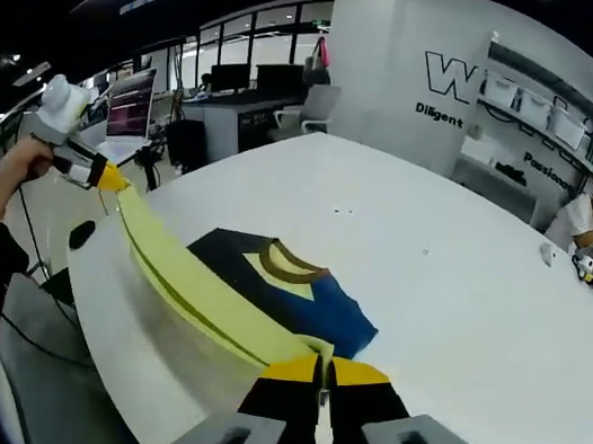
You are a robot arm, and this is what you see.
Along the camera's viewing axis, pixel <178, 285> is 0.16 m out.
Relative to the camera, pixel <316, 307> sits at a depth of 0.34 m.
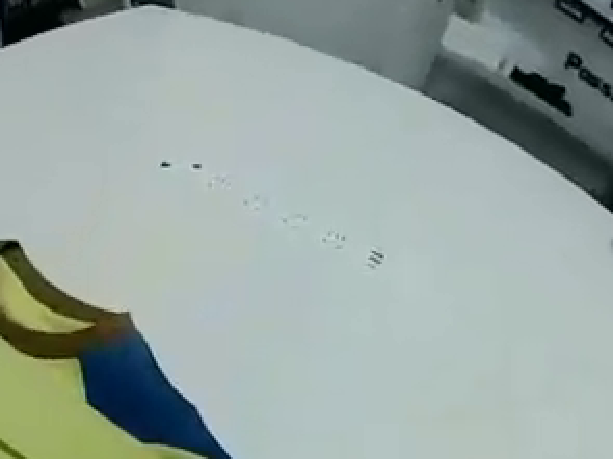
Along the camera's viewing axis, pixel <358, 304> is 0.36 m out.
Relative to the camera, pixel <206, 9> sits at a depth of 2.00 m.
